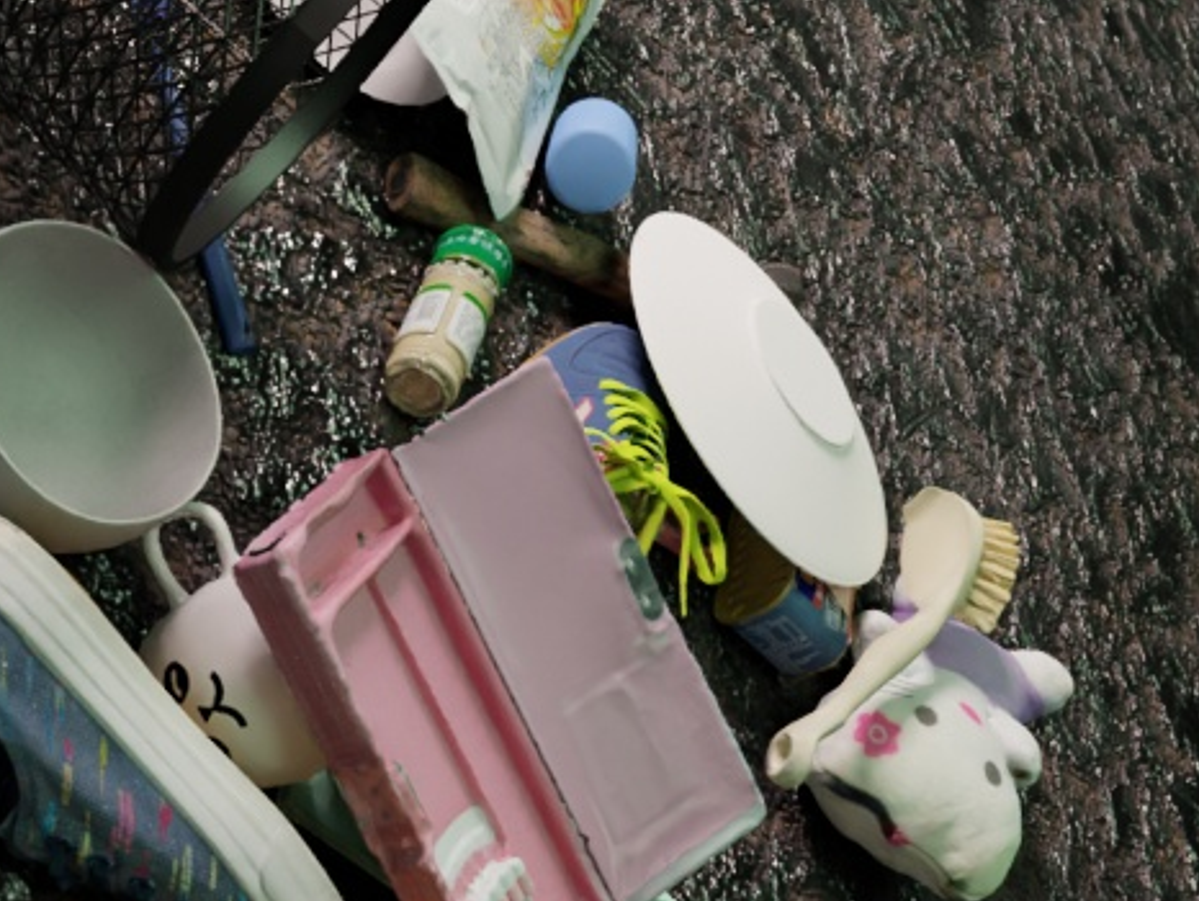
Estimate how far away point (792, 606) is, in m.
1.256
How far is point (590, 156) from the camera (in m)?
1.282
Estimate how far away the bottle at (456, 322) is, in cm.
116.6
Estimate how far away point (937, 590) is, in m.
1.183
